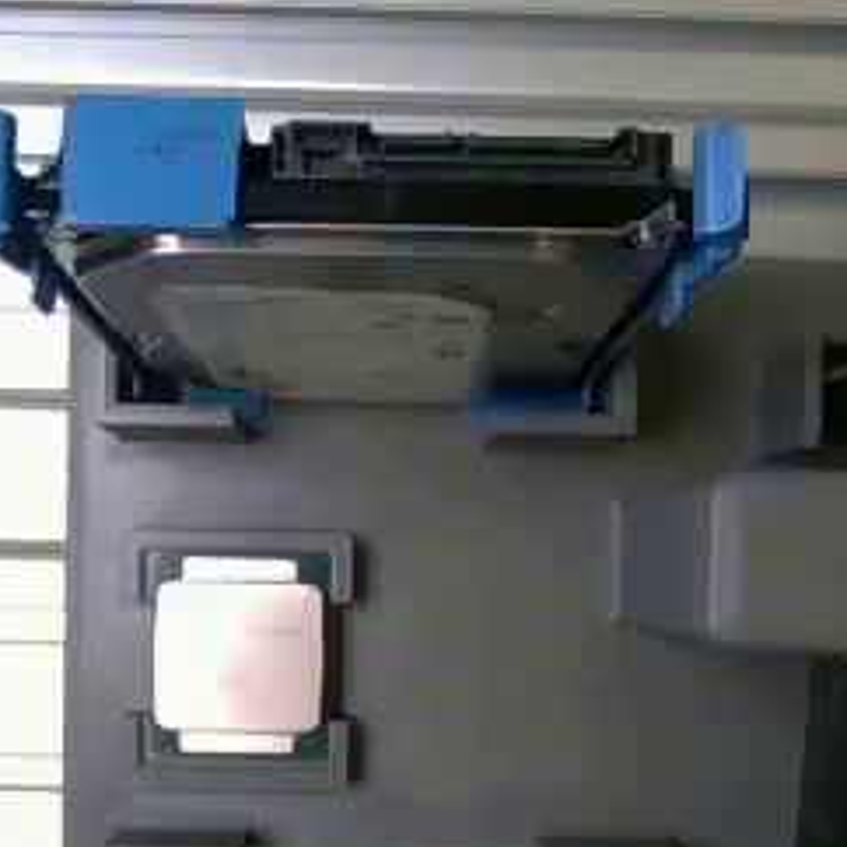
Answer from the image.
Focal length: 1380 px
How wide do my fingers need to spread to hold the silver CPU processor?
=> around 4.2 cm
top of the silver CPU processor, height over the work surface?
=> around 2.4 cm
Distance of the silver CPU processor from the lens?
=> around 34.4 cm
